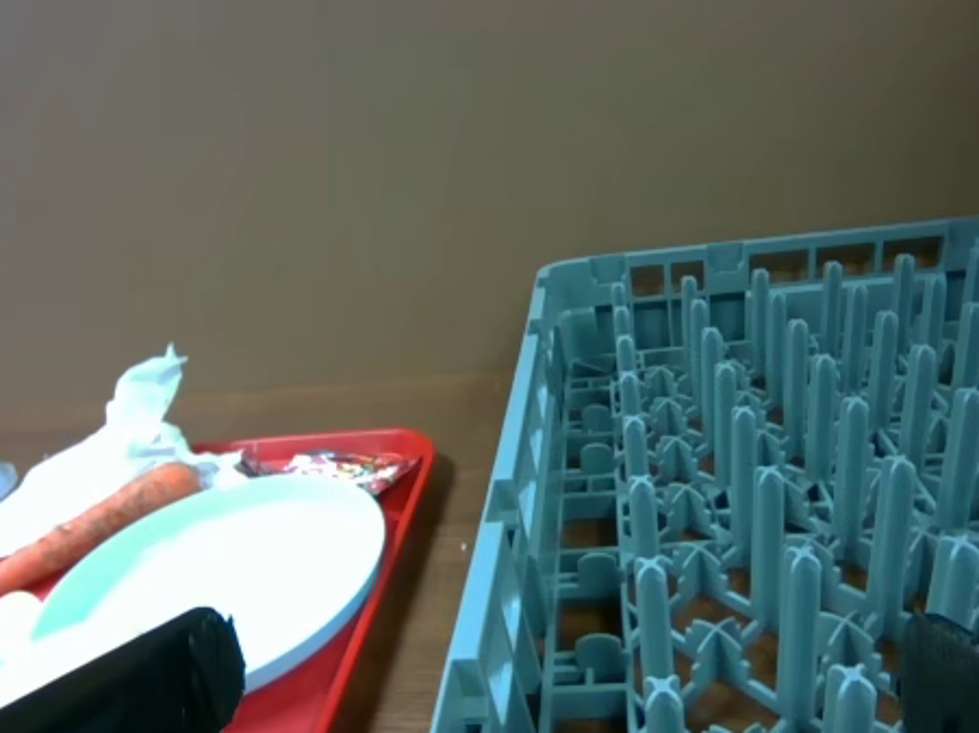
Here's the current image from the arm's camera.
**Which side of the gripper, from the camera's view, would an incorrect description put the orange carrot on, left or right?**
Right.

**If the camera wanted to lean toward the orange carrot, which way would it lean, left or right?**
Left.

